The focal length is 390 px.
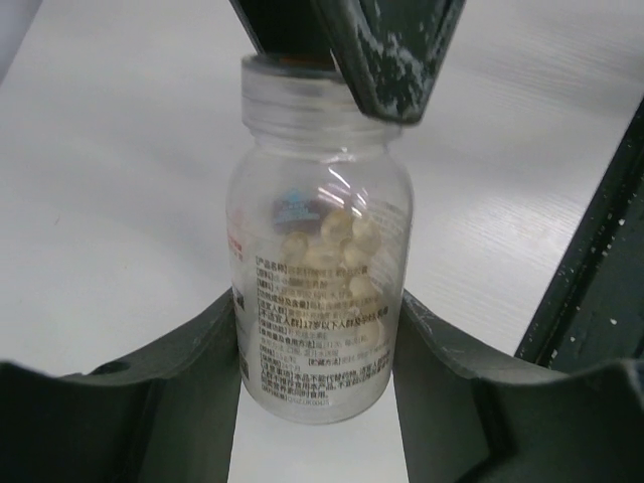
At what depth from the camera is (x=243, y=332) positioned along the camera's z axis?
0.115m

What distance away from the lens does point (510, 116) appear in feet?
1.262

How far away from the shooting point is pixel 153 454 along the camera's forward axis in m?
0.068

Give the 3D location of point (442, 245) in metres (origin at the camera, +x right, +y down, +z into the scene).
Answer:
(0.115, 0.000, 0.386)

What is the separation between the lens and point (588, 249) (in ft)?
1.193

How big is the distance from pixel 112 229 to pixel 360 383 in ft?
1.428

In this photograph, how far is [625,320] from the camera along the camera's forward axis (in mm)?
348

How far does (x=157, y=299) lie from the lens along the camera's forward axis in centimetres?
43.9

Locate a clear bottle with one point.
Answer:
(292, 302)

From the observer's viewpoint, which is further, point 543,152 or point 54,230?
point 54,230

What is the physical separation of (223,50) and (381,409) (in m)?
0.426

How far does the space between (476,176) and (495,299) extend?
121mm

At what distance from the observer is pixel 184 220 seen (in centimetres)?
44.1

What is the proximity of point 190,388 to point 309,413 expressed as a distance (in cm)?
4.3

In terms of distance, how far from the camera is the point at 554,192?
0.372 metres

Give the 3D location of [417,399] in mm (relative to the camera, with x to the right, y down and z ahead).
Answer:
(22, 38, 96)

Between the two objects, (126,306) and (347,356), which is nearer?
(347,356)
